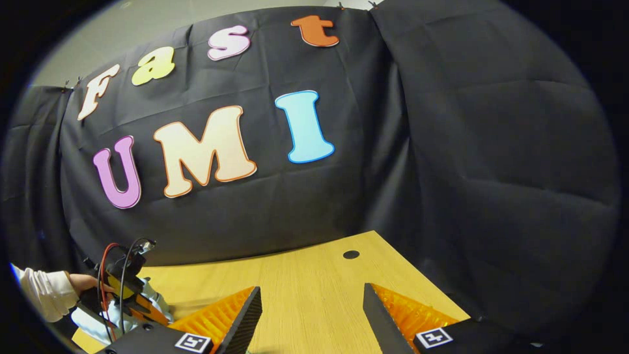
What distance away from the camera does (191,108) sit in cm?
68.4

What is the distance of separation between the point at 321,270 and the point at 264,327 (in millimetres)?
272

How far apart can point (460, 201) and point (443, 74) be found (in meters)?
0.534

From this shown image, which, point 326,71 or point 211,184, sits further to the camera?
point 326,71

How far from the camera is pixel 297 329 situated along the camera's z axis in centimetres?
33.8

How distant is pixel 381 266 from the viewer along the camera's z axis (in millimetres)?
536

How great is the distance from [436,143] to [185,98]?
3.285ft

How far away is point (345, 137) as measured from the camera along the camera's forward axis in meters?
0.762

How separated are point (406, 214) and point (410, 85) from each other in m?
0.629

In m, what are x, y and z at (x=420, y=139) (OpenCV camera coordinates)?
(0.430, -0.182, 0.770)

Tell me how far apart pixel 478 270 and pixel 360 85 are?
0.944 m

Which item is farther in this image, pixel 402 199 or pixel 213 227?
pixel 402 199

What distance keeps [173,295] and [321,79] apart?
3.528ft

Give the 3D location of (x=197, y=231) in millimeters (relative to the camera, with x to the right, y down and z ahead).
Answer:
(-448, 223, 686)

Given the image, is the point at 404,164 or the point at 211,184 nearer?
the point at 211,184

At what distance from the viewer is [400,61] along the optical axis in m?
0.753

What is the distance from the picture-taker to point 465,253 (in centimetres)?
58.8

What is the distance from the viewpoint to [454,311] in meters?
0.271

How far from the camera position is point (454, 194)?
64.2 centimetres

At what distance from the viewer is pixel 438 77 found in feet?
1.973

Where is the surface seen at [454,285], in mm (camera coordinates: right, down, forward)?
(606, 498, 629)
